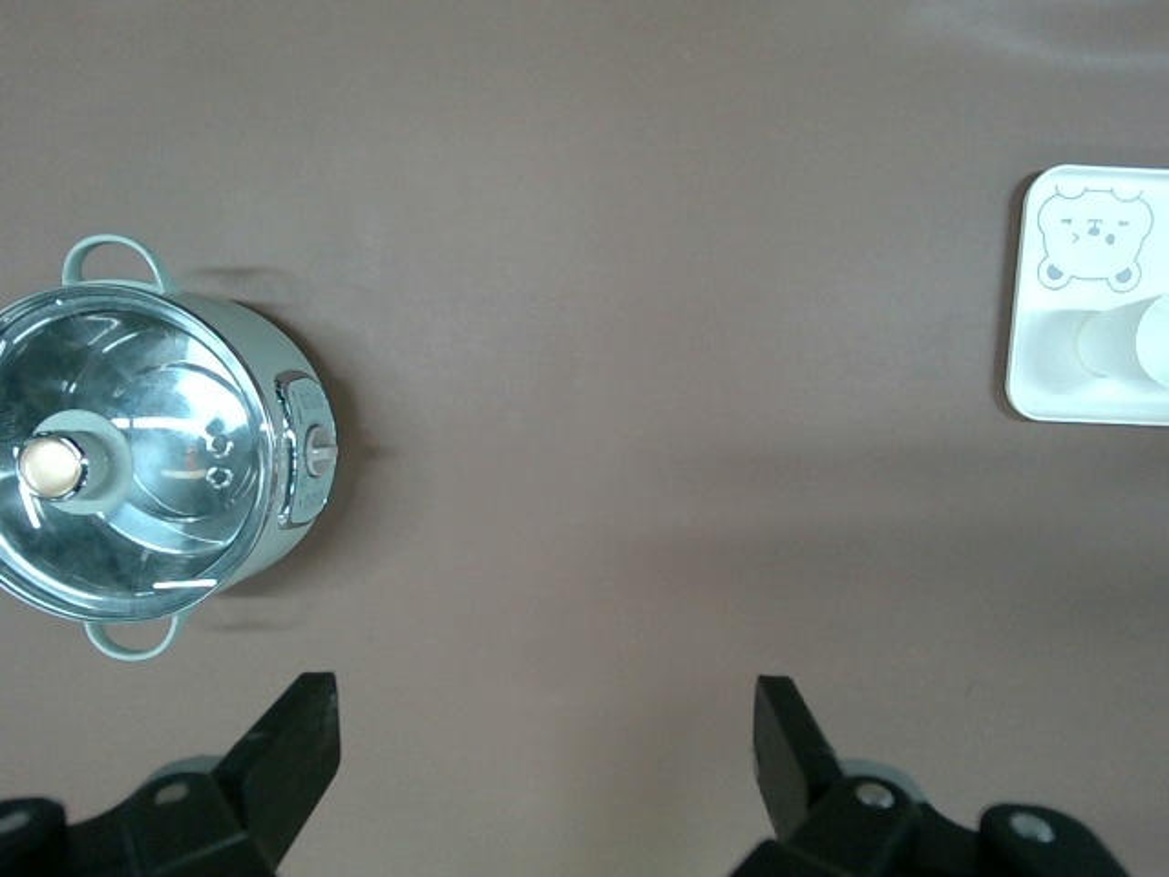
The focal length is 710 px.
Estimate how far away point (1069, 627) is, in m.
0.658
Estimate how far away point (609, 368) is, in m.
0.628
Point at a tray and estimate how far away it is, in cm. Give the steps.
Location: (1049, 362)
Endpoints: (1086, 422), (1095, 166)
Size in pixels = sqrt((1095 - 1086)^2 + (422 - 166)^2) = 256 px
Physical size: about 22.3 cm
Depth = focal length * physical size / size in pixels = 710 * 22.3 / 256 = 61.8 cm
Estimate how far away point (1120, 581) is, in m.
0.654
